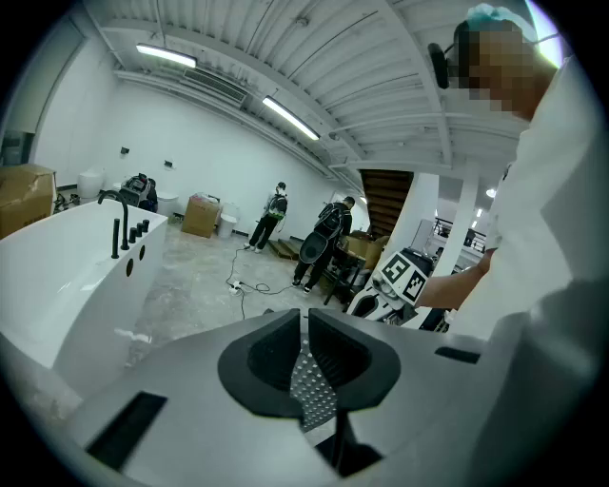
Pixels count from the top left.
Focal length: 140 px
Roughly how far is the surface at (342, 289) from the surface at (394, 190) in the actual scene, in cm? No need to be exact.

around 242cm

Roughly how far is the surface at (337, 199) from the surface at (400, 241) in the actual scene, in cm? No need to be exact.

around 295cm

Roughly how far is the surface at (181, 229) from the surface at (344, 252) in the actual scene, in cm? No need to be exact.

around 290cm

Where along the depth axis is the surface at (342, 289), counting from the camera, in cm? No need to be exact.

around 234cm

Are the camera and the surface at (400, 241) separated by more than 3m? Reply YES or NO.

NO

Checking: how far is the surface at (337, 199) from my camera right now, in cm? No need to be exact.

around 467cm

